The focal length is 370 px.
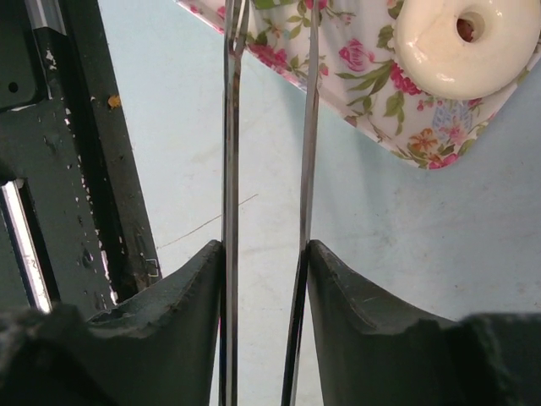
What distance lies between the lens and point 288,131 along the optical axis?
222 mm

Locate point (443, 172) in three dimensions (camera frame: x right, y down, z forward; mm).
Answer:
(105, -18, 221)

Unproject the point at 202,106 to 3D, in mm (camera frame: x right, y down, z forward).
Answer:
(-42, -60, 223)

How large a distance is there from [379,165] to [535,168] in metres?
0.092

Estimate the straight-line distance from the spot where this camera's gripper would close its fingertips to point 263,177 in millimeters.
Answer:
86

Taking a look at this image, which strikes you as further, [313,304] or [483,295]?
[483,295]

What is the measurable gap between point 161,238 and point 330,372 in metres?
0.171

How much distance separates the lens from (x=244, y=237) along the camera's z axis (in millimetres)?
235

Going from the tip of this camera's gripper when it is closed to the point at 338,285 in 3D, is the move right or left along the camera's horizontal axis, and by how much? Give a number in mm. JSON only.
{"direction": "right", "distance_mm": 21}

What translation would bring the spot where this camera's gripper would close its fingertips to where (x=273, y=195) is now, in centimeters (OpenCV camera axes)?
(0.5, -2.3, 8.0)

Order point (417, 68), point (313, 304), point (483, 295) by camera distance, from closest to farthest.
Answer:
1. point (313, 304)
2. point (417, 68)
3. point (483, 295)

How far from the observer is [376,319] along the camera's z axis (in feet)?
0.230

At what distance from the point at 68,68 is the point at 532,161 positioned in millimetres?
293

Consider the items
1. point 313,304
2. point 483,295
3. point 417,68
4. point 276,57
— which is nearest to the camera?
point 313,304

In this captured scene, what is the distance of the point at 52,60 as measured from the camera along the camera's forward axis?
222 millimetres

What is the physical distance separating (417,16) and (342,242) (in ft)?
0.428

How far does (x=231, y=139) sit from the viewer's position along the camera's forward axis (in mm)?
225

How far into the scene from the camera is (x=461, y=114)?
213mm

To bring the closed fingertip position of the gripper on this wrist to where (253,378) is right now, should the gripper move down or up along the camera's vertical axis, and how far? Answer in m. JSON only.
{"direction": "down", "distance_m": 0.103}

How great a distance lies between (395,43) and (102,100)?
18.2 cm

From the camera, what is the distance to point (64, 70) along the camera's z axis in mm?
228

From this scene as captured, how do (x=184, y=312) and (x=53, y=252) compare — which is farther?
(x=53, y=252)

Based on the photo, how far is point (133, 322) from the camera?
0.070 m

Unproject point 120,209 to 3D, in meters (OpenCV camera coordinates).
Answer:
(-0.101, 0.004, 0.243)

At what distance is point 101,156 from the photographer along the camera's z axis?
9.43 inches

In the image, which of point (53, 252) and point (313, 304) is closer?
point (313, 304)
